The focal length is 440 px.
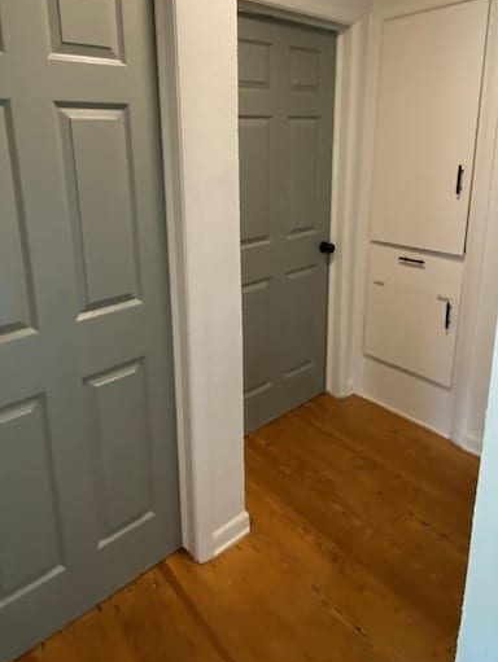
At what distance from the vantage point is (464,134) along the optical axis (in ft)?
6.27

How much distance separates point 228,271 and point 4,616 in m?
1.16

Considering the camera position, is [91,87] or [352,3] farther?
[352,3]

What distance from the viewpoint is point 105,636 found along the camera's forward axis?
4.95ft

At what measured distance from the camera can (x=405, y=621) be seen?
1629 mm

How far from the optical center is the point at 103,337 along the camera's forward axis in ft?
4.22

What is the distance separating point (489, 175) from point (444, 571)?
1531 mm

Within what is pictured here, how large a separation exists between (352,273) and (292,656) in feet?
5.36

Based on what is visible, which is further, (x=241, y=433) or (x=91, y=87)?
(x=241, y=433)

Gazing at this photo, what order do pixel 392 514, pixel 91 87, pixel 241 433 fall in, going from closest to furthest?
pixel 91 87 → pixel 241 433 → pixel 392 514

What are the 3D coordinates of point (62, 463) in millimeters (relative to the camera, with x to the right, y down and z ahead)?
(-545, 362, 1328)

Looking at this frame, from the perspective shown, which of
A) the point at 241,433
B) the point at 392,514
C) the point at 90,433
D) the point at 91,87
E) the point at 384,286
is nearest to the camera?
the point at 91,87

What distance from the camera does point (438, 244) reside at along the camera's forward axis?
215 cm

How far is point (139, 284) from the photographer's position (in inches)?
52.0

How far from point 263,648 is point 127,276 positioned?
1.17 meters

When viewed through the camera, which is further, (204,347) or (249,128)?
(249,128)

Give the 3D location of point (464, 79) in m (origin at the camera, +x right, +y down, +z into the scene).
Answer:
(0.93, -1.11, 1.83)

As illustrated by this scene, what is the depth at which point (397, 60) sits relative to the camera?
197 centimetres

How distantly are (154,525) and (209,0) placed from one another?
169 cm

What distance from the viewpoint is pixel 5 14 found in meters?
0.85

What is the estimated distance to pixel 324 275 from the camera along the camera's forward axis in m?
2.43

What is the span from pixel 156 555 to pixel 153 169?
1336 mm

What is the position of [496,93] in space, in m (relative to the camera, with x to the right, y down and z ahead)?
(1.02, -1.00, 1.78)
